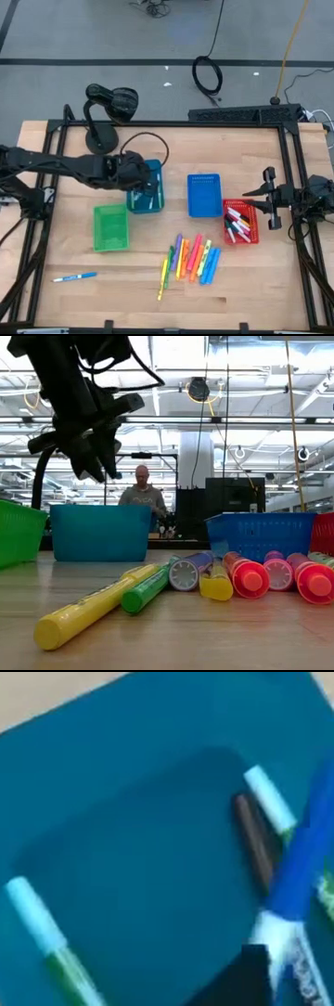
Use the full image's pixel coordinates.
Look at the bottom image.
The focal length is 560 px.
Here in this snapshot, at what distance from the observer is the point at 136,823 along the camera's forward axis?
0.23m

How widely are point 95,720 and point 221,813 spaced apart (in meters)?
0.08

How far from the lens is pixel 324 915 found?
22.6 centimetres

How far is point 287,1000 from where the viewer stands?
22.0 cm

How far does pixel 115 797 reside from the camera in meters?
0.23

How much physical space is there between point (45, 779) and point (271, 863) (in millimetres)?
94

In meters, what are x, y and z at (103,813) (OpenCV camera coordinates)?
(-0.024, -0.010, 0.228)

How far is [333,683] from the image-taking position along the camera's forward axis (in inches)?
9.91

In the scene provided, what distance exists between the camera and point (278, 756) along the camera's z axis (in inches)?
8.88

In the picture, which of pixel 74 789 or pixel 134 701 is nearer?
pixel 134 701

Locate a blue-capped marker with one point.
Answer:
[305,854]

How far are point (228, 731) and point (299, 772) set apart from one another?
0.113 feet

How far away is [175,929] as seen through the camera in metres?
0.22

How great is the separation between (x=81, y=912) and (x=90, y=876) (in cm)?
1.4

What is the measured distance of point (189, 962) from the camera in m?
0.22

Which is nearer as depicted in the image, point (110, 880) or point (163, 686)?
point (163, 686)

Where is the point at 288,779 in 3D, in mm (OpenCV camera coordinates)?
(51, -25, 226)
